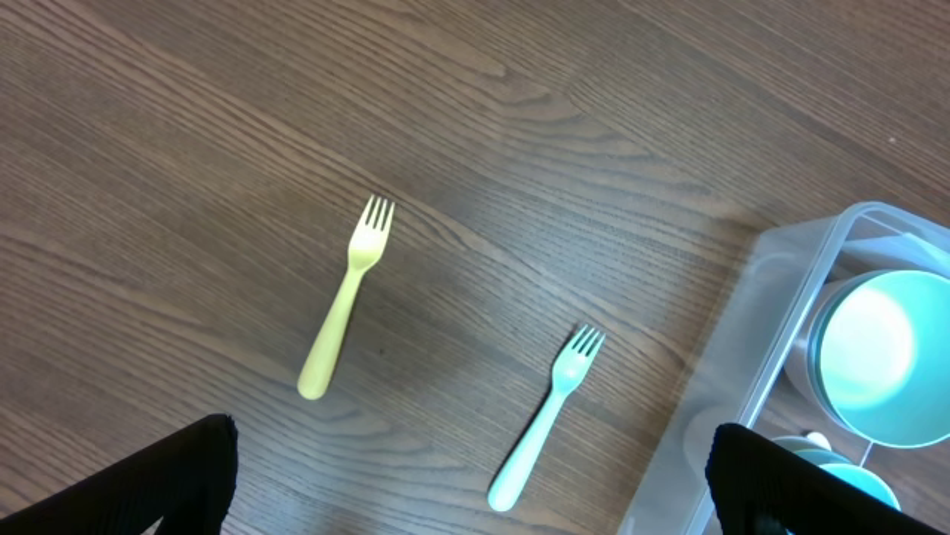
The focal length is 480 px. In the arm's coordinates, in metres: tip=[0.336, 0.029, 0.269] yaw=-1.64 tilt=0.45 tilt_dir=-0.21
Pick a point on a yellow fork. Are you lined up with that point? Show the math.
Yellow fork: at (367, 242)
Where the gripper would land: (450, 310)
Error right in the image ≈ -0.063 m
Error up in the image ≈ 0.051 m
Image right, in the arm's axes = (cos(yaw), sin(yaw)) = (cos(-1.64), sin(-1.64)) = (-0.069, -0.998)
Image up, in the arm's axes = (-sin(yaw), cos(yaw)) = (0.998, -0.069)
Move = error right × image right + error up × image up = -0.063 × (-0.069, -0.998) + 0.051 × (0.998, -0.069) = (0.055, 0.059) m
New position = tip + move = (0.336, 0.029) + (0.055, 0.059) = (0.391, 0.088) m
Distance to move = √(0.055² + 0.059²) = 0.081 m
Lined up (within 0.02 m)? 0.081 ≥ 0.02, so no
